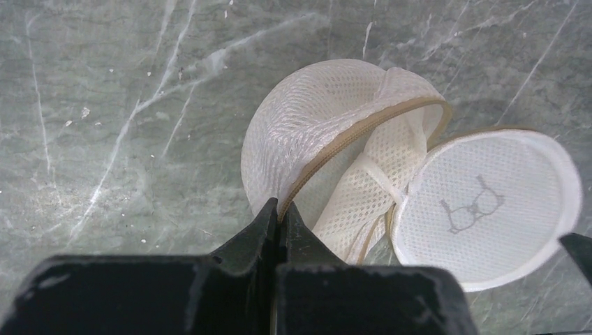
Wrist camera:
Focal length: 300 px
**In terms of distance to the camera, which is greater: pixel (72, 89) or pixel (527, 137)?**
pixel (527, 137)

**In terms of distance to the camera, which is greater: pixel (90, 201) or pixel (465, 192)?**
pixel (465, 192)

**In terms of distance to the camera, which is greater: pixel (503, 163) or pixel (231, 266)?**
pixel (503, 163)

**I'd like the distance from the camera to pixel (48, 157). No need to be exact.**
0.20 metres

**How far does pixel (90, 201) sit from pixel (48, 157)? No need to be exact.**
0.04 metres

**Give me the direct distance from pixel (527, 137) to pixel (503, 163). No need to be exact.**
0.03 metres

